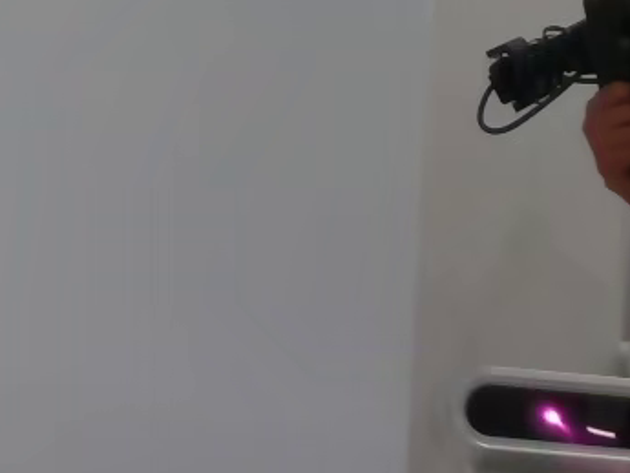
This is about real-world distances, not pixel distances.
distance from pixel (145, 367) to pixel (333, 194) is roughly 18.2 cm
Pixel (291, 280) sits 79.8 cm from the camera.
For pixel (112, 472) versus pixel (490, 168), closer to the camera is pixel (112, 472).
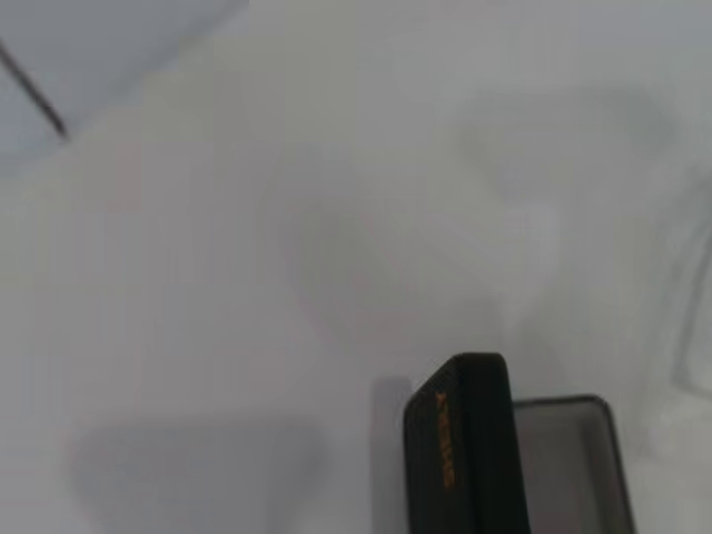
distance from pixel (234, 239) to pixel (709, 42) is roughly 26.3 cm
Pixel (217, 405) sits 30.6 cm from the camera.
For pixel (478, 336) versus pixel (179, 164), closer to the camera is pixel (478, 336).
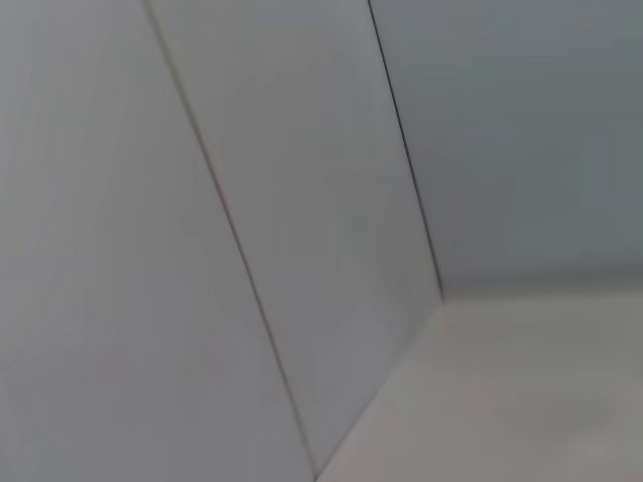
distance from the worktop at (522, 393) to pixel (565, 136) is roughly 32.0 cm
Pixel (167, 105) sits 46.1 cm from the camera.
